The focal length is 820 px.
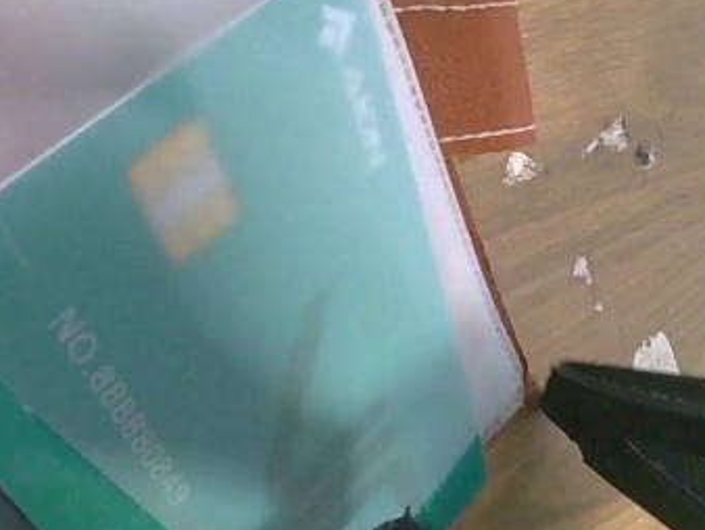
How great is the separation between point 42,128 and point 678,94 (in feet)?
0.426

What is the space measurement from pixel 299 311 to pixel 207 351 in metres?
0.013

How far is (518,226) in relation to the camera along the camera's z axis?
0.455 ft

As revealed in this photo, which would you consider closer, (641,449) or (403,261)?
(403,261)

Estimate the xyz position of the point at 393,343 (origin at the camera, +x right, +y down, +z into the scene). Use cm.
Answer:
(0.5, 1.0, 10.4)

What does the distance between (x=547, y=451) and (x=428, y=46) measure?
84 millimetres

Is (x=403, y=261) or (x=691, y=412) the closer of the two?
(x=403, y=261)

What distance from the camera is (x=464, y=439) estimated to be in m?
0.121

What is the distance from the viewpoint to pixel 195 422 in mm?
84

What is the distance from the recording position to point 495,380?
123 millimetres

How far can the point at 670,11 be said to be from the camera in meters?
0.157

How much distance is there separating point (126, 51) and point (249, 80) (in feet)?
0.044

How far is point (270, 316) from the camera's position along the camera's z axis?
0.089m

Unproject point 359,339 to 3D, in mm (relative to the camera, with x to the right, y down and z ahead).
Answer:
(1, 9, 99)

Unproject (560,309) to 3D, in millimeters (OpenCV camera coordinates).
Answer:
(36, 8, 150)

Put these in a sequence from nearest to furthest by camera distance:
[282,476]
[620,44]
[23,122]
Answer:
[23,122], [282,476], [620,44]

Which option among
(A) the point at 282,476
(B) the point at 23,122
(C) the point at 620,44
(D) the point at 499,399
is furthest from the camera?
(C) the point at 620,44

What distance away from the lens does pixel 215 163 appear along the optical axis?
0.266ft

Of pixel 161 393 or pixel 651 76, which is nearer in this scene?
pixel 161 393

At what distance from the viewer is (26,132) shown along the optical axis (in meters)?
0.069

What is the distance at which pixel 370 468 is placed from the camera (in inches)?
4.18

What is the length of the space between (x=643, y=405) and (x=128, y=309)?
0.090m

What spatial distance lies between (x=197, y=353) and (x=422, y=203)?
37 mm
